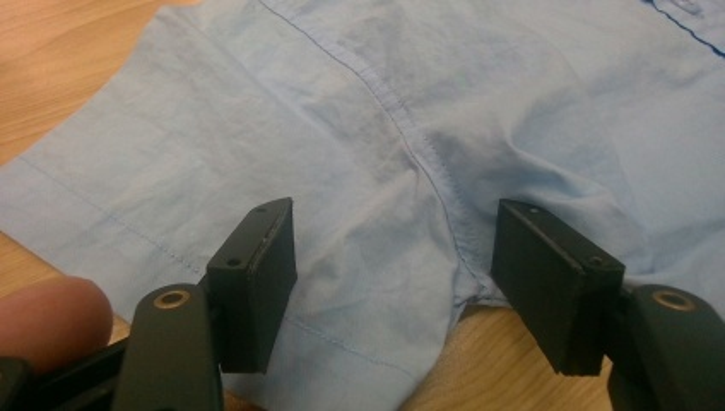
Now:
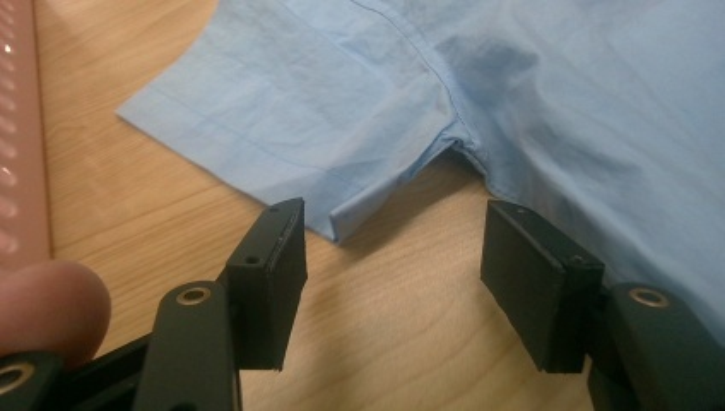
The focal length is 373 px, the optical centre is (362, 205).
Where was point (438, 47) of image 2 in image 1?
[421, 128]
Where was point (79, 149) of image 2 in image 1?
out of view
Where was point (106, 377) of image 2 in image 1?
on the gripper
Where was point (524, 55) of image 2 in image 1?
[530, 160]
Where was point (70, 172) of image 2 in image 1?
out of view
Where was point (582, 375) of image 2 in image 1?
on the gripper
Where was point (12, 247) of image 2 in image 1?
out of view
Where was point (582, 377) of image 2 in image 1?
on the gripper
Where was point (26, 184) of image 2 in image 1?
out of view
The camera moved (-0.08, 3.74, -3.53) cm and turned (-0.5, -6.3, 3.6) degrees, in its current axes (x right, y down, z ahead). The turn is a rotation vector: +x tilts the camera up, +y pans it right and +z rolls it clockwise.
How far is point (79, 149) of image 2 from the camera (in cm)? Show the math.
Same point in image 1: out of view, so can't triangulate
Depth ~ 16.5 cm
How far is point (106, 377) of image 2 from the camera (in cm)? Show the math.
Same point in image 1: it moves with the camera, so can't triangulate
Depth ~ 6.1 cm
